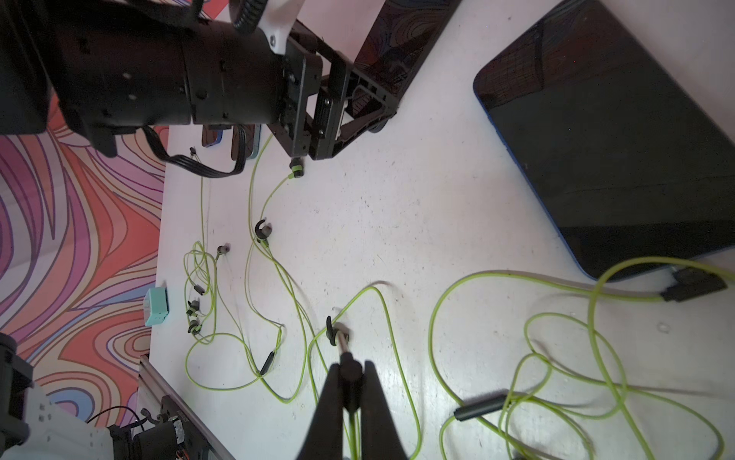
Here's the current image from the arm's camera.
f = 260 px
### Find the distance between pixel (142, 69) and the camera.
approx. 5.5 inches

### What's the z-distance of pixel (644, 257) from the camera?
approx. 5.1 inches

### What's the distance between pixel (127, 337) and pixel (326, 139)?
approx. 29.9 inches

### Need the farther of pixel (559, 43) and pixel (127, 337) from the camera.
pixel (127, 337)

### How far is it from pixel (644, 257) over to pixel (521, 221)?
approx. 2.2 inches

